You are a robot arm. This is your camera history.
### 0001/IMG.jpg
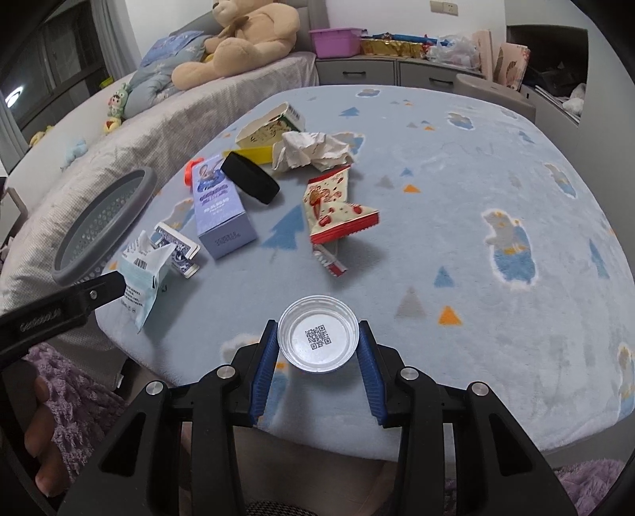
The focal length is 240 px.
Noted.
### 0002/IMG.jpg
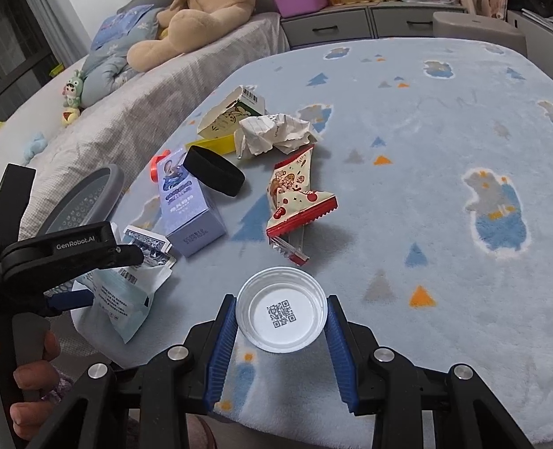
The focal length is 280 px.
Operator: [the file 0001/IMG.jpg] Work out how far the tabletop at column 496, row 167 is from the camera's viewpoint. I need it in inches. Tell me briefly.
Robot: About 9.1 inches from the camera.
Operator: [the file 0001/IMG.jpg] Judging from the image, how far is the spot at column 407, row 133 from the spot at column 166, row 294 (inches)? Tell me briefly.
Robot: About 14.0 inches apart.
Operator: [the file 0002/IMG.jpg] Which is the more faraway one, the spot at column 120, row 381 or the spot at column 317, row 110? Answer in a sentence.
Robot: The farther one is the spot at column 317, row 110.
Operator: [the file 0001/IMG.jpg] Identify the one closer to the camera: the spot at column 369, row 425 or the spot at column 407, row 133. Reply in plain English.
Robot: The spot at column 369, row 425, by the look of it.
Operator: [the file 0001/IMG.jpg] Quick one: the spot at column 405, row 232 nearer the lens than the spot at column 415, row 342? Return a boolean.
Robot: False
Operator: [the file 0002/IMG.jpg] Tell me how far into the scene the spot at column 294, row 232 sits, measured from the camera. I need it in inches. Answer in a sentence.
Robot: I'd estimate 7.1 inches.
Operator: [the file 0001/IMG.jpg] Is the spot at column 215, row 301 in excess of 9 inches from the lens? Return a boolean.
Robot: False
